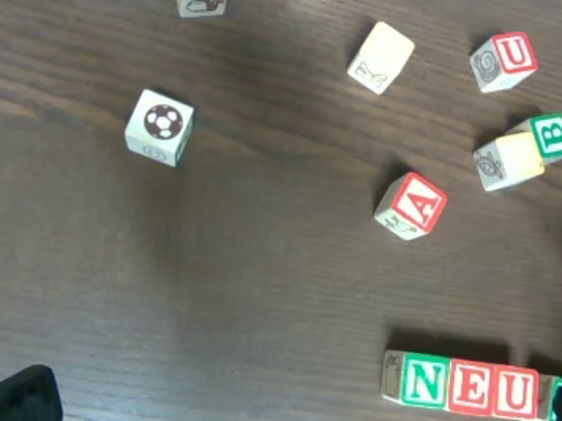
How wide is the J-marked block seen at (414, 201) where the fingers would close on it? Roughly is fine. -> 36 millimetres.
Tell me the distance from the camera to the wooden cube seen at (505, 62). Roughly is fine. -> 355 millimetres.
